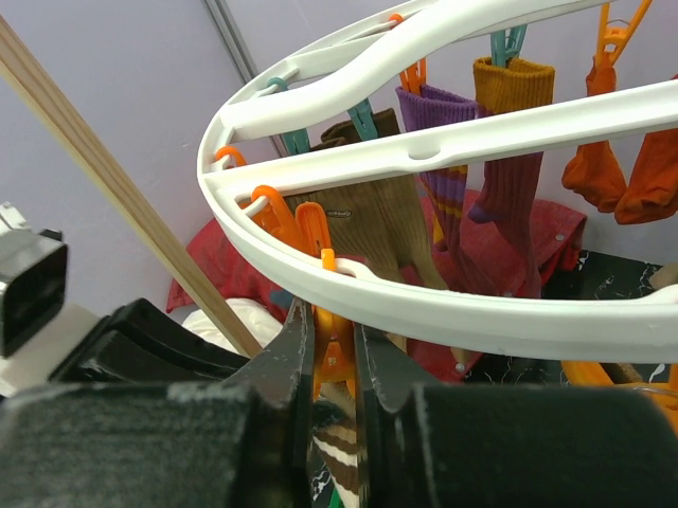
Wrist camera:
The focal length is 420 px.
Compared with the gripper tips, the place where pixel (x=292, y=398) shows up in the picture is lower.
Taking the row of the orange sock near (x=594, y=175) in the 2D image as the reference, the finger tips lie below it.
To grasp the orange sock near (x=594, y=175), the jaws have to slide right.
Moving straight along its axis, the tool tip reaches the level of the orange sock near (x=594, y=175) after 8.0 inches.
